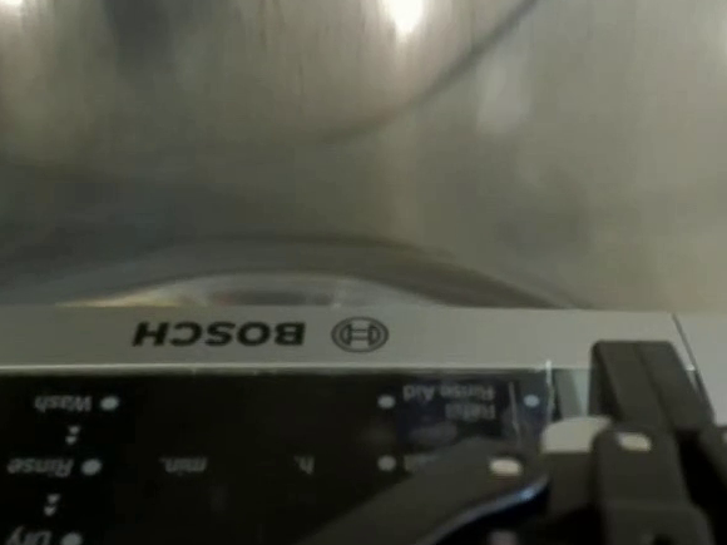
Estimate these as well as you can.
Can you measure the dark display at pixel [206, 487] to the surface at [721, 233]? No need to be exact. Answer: 18 centimeters
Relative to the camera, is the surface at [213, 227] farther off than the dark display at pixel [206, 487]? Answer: yes
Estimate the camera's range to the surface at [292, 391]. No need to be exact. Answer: 18 centimeters
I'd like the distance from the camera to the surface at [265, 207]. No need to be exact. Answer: 28 centimeters
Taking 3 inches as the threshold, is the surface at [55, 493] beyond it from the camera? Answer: yes
